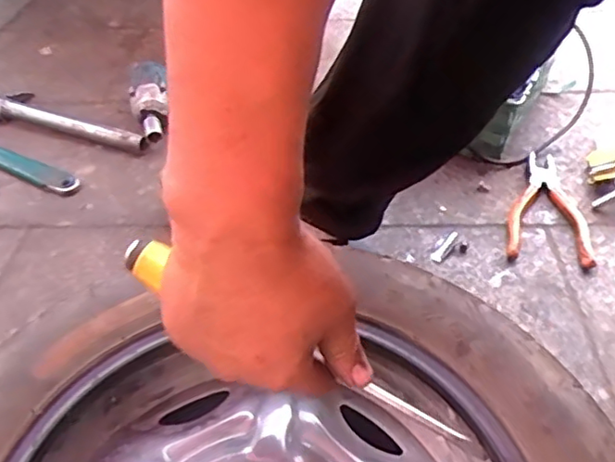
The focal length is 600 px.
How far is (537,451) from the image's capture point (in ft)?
1.19

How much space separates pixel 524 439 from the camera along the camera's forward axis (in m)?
0.37

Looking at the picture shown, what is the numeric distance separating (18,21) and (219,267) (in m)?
1.18

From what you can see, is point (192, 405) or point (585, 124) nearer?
point (192, 405)

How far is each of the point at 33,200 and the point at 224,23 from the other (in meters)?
0.60

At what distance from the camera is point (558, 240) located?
672 millimetres

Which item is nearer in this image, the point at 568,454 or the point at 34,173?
the point at 568,454

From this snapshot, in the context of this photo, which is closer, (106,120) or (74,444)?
(74,444)

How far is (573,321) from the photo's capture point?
0.58 meters

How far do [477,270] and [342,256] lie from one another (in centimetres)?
22.3

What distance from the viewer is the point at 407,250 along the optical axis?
666 mm

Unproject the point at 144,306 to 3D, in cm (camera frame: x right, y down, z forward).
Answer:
(-12.2, 5.6, 44.2)

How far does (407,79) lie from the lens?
464 mm

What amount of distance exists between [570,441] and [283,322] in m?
0.19

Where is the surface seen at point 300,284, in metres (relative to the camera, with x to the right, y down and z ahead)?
(-0.004, 0.027, 0.307)

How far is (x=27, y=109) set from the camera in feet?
2.94

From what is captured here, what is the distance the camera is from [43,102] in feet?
3.10

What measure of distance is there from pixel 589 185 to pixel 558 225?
0.281ft

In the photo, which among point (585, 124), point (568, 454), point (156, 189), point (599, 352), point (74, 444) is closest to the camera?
point (568, 454)

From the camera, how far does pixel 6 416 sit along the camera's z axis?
38.1cm

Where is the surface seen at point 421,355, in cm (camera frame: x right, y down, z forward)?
(7.8, 8.6, 41.5)

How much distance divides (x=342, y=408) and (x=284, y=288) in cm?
19.3

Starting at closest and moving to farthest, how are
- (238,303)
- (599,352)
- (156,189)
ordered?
(238,303) < (599,352) < (156,189)
